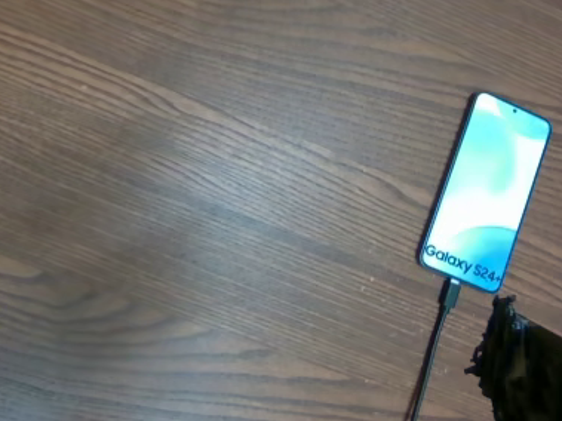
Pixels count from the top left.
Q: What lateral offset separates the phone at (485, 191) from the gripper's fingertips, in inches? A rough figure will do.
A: Right 9 inches
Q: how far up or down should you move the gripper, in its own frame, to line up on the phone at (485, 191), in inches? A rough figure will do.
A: Down 5 inches
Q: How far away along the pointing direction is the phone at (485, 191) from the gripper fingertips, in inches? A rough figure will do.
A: Approx. 11 inches
